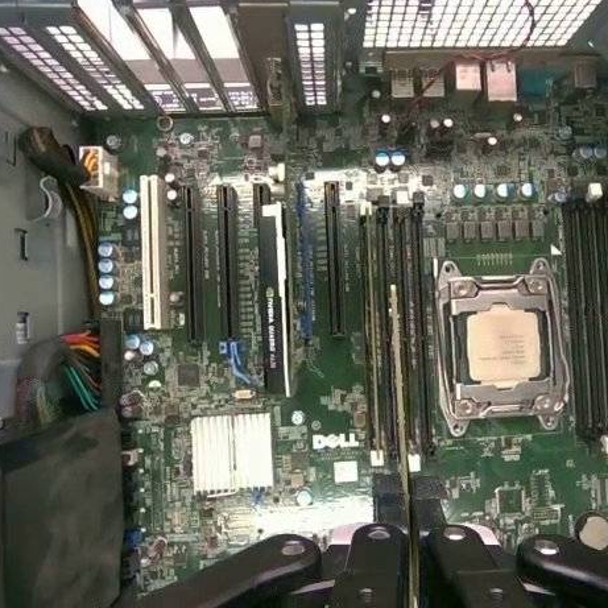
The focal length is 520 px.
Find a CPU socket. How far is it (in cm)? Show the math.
Position in the image: (503, 367)
Edges: (496, 276), (506, 416)
Size in pixels = √((506 − 496)² + (416 − 276)²) = 140 px
Real size ≈ 8.2 cm
Depth = focal length × real size ÷ size in pixels = 520 × 8.2 ÷ 140 = 30.5 cm
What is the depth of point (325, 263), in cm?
30.6
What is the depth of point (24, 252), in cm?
23.9
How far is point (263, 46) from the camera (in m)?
0.231
